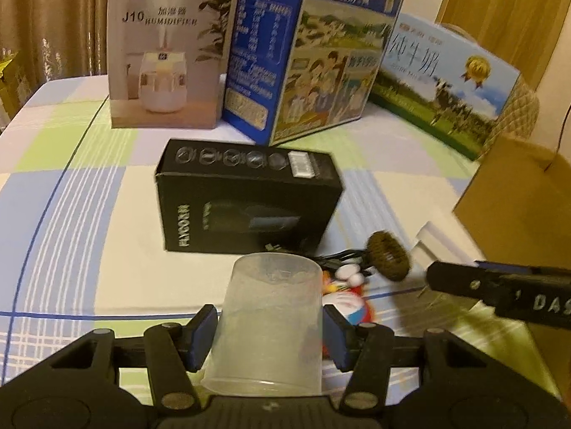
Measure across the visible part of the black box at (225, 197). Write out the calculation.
Actual size ≈ 12.3 cm
Endpoints: (158, 194), (336, 203)
Size in pixels = √((336 - 158)² + (203 - 194)²) = 178 px
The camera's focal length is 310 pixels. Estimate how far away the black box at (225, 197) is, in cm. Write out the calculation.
Distance from the camera = focal length · actual size / size in pixels = 310 · 12.3 / 178 = 21.4 cm
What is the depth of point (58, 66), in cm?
100.6
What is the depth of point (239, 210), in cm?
21.5
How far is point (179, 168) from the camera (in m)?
0.19
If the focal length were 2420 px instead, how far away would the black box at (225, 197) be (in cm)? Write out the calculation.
Distance from the camera = focal length · actual size / size in pixels = 2420 · 12.3 / 178 = 167.2 cm
